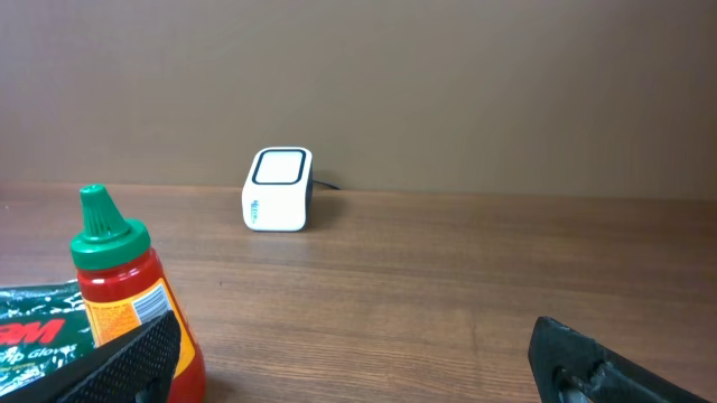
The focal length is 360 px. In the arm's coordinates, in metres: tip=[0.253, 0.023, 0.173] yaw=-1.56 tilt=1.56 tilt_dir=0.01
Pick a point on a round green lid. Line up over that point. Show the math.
Round green lid: at (110, 244)
Where the gripper would land: below the image
Error right in the image ≈ -0.141 m
Error up in the image ≈ 0.103 m
Image right, in the arm's axes = (cos(yaw), sin(yaw)) = (cos(-1.56), sin(-1.56)) = (0.011, -1.000)
Image up, in the arm's axes = (-sin(yaw), cos(yaw)) = (1.000, 0.011)
Move = error right * image right + error up * image up = -0.141 * (0.011, -1.000) + 0.103 * (1.000, 0.011) = (0.101, 0.142) m
Goal = tip + move = (0.253, 0.023) + (0.101, 0.142) = (0.354, 0.165) m
Length of the move = sqrt(0.101^2 + 0.142^2) = 0.174 m
Lined up before moving (within 0.02 m)? 0.174 >= 0.02, so no
